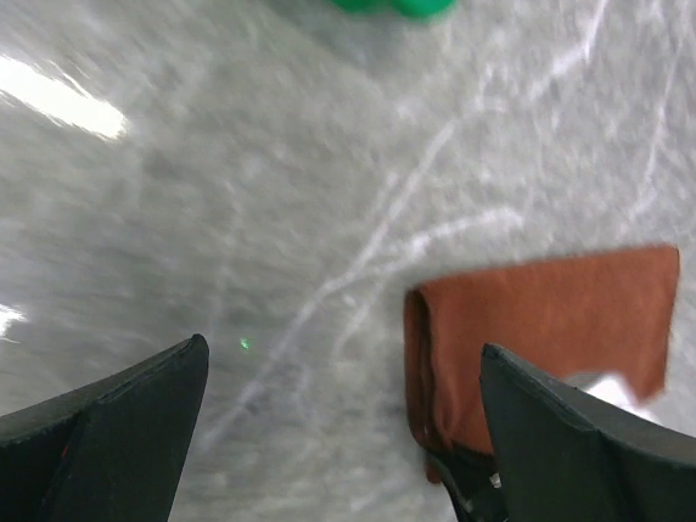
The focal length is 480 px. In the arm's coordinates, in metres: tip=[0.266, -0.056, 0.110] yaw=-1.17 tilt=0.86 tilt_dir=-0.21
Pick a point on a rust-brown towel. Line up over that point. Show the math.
Rust-brown towel: at (588, 313)
Going straight down, the gripper lands at: (231, 292)
Offset right in the image ~ 0.280 m
Offset up in the image ~ -0.044 m
Image right, in the arm's axes = (cos(yaw), sin(yaw)) = (cos(-1.17), sin(-1.17)) = (0.390, -0.921)
Image up, in the arm's axes = (-sin(yaw), cos(yaw)) = (0.921, 0.390)
Move = offset right * image right + offset up * image up = 0.280 * (0.390, -0.921) + (-0.044) * (0.921, 0.390) = (0.069, -0.275) m
Goal = tip + move = (0.266, -0.056) + (0.069, -0.275) = (0.335, -0.331) m
Distance to move = sqrt(0.069**2 + (-0.275)**2) = 0.284 m
Lined up already (within 0.02 m)? 0.284 >= 0.02, so no
